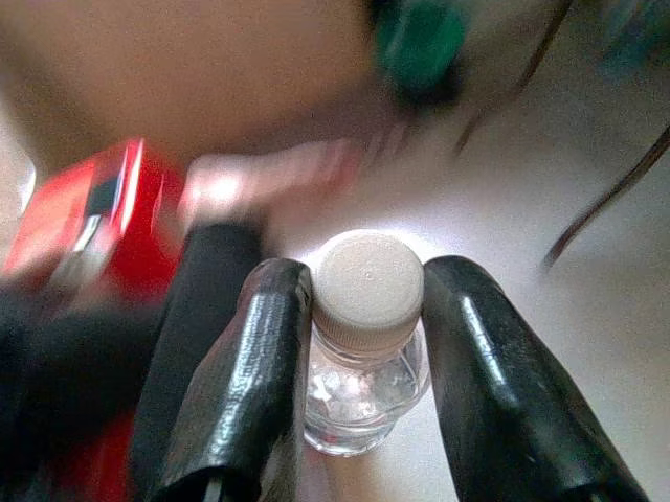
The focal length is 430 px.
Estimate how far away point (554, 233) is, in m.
0.95
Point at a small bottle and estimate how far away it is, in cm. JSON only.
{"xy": [369, 358], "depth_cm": 10.2}
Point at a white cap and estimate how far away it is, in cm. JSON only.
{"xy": [366, 276], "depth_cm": 9.9}
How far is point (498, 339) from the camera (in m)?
0.07
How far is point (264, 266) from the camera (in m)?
0.09
